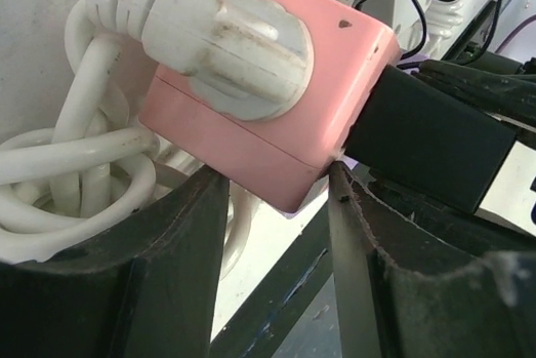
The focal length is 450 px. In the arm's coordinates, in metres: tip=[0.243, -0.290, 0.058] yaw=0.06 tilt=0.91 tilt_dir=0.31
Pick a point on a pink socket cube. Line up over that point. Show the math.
Pink socket cube: pixel (273, 155)
Where the gripper would land: (175, 106)
Offset right in the image ≈ -0.012 m, ignoring height (the point only appears right of the landing spot because of the viewpoint)
Offset up in the image ≈ 0.022 m, ignoring height (the point only appears below the landing spot because of the viewpoint)
Image right, in the arm's axes = (cos(yaw), sin(yaw)) = (cos(0.06), sin(0.06)) = (0.998, 0.060)
Image up, in the arm's axes = (-sin(yaw), cos(yaw)) = (-0.060, 0.998)
Move = offset right × image right + offset up × image up = -0.012 × (0.998, 0.060) + 0.022 × (-0.060, 0.998) = (-0.013, 0.021) m
Target = tip + move = (0.243, -0.290) + (-0.013, 0.021) = (0.230, -0.269) m
Distance to move = √((-0.013)² + 0.021²) = 0.025 m
Lined up before the move (within 0.02 m)? 0.025 ≥ 0.02, so no
